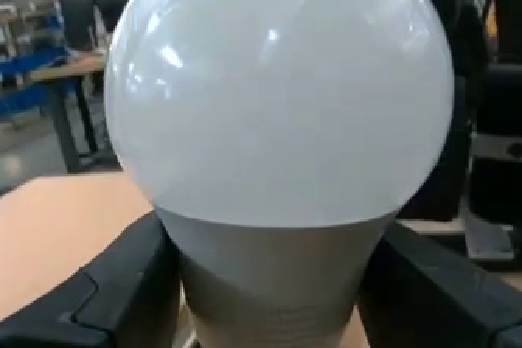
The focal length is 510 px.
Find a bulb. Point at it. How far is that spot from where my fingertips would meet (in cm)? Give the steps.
Where the fingertips would meet: at (267, 229), depth ≈ 11.0 cm
Bulb: at (280, 87), depth ≈ 6.9 cm
Ahead = object depth − fingertip depth = 6.9 − 11.0 = -4.1 cm
Right of the fingertips ≈ -0.2 cm
Down from the fingertips ≈ -2.6 cm
Straight-line distance = √(ahead² + right² + down²) = √((-4.1)² + (-0.2)² + (-2.6)²) = 4.9 cm
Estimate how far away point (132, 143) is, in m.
0.08
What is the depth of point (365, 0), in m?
0.07
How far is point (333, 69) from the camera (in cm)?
6.9
